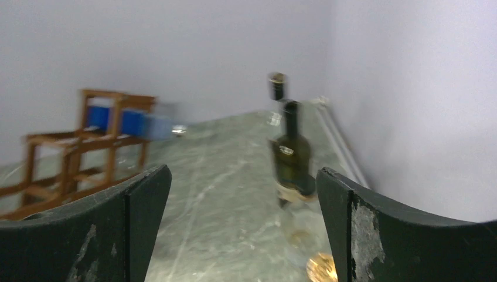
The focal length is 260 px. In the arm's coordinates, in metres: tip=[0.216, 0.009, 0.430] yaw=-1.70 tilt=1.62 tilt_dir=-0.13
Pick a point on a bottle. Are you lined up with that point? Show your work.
Bottle: pixel (290, 148)
Going straight down, the gripper lands: below the picture
Gap right in the picture ≈ 0.043 m
Gap up in the picture ≈ 0.196 m
Picture right, in the arm's axes = (cos(yaw), sin(yaw)) = (cos(-1.70), sin(-1.70)) = (-0.129, -0.992)
Picture up, in the arm's axes = (-sin(yaw), cos(yaw)) = (0.992, -0.129)
Move = gap right × picture right + gap up × picture up = 0.043 × (-0.129, -0.992) + 0.196 × (0.992, -0.129) = (0.189, -0.068) m
Target = tip + move = (0.216, 0.009) + (0.189, -0.068) = (0.405, -0.059) m
Length of the move = √(0.189² + (-0.068)²) = 0.201 m
Lined up (within 0.02 m)? 0.201 ≥ 0.02, so no
